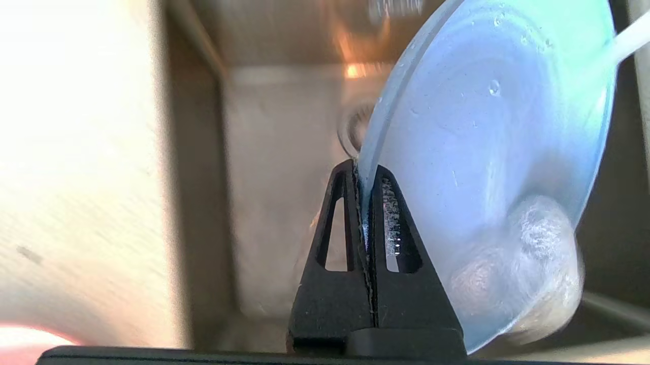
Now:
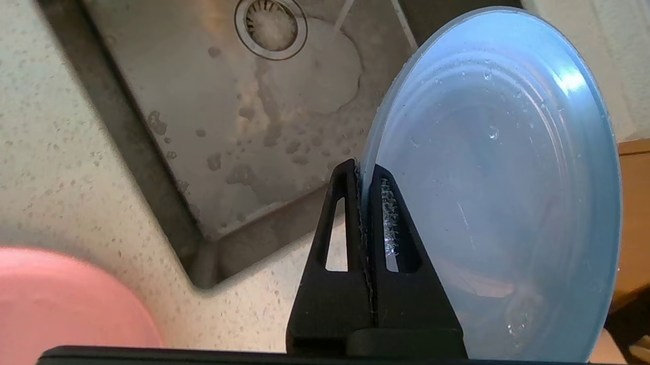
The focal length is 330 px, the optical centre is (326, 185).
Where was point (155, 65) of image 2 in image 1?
[257, 140]
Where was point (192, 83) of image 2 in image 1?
[282, 164]
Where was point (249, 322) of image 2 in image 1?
out of view
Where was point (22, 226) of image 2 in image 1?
[82, 306]
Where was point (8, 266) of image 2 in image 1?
[59, 340]
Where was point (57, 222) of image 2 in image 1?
[107, 311]
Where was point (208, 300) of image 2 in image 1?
out of view
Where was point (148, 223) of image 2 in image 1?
[176, 335]
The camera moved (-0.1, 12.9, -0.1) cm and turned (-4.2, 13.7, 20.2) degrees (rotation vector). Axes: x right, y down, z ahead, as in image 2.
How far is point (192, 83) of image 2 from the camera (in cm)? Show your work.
In image 1: (282, 164)
Lens distortion: small
Without the rotation = (282, 164) rotated by (4.2, -13.7, -20.2) degrees = (189, 170)
Disparity in y = 170 − 83 = 87 px
Pixels from centre = 170 − 185 = -15 px
Depth = (focal length × move down − pixels from centre × move ahead) / disparity = (330 × 12.9 − (-15) × (-0.1)) / 87 = (4257 − 1.5) / 87 = 4255.5 / 87 = 48.9 cm
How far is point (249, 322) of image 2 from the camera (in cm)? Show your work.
In image 1: out of view, so can't triangulate
Estimated depth ≈ 28.0 cm
